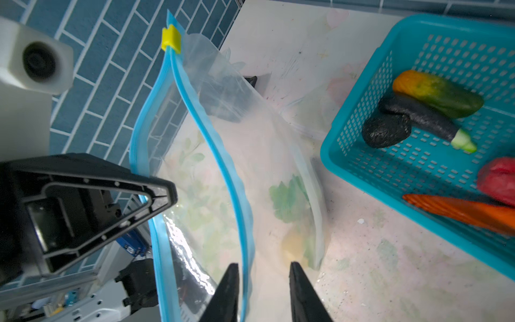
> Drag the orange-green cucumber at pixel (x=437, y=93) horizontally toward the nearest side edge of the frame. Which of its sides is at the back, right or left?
Left
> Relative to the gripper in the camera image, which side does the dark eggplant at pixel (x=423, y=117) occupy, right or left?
Right
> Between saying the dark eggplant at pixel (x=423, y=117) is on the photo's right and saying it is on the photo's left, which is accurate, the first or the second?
The first
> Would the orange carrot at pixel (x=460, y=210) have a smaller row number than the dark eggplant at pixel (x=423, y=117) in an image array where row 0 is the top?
No
